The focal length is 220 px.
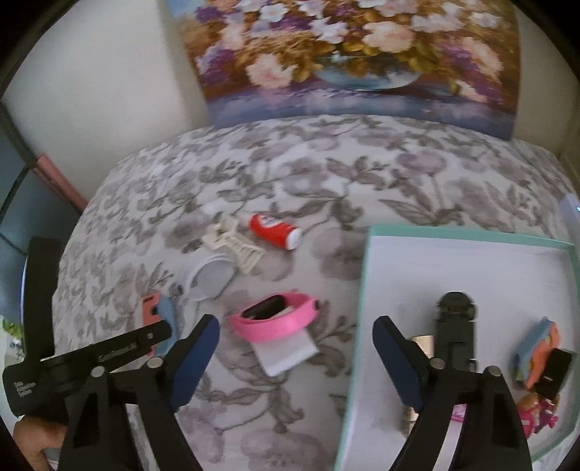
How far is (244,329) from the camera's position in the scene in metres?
0.150

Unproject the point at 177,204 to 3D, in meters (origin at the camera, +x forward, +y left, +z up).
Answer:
(0.309, 0.182, 0.080)

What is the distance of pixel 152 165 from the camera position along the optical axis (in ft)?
1.377

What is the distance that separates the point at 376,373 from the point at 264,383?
0.307 ft

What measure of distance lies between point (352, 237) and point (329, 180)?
0.275ft

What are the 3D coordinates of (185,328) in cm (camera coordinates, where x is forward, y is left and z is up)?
(20.8, 11.5, -7.7)

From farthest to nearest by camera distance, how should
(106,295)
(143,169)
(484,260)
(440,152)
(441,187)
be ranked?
(143,169)
(106,295)
(440,152)
(441,187)
(484,260)

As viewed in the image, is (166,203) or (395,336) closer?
(395,336)

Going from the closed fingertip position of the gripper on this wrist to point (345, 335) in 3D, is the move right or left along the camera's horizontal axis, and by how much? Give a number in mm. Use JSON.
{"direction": "right", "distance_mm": 41}

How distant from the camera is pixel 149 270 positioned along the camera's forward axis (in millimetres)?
260

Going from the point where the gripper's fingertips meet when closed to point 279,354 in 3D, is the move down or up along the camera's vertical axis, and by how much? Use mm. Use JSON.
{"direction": "down", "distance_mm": 36}

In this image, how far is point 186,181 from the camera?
0.333m

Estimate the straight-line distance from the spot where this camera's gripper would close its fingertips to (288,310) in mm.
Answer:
42

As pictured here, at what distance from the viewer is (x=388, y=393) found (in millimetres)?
138

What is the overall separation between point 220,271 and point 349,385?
0.530 feet

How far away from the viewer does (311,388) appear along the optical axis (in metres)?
0.157

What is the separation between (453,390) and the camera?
5.2cm

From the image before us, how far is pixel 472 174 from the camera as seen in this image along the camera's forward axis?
0.208 metres

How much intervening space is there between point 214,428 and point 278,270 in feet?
0.561

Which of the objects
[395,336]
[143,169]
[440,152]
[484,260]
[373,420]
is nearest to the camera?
[395,336]

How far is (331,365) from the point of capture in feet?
0.535

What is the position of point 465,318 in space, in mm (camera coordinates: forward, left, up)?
(127, -130, -48)

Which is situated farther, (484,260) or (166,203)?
(166,203)

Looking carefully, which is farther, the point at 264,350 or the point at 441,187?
the point at 441,187

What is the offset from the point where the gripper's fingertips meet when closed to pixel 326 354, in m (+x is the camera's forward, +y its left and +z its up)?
(0.039, -0.025, -0.044)

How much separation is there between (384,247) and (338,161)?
137 millimetres

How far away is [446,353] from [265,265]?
0.179m
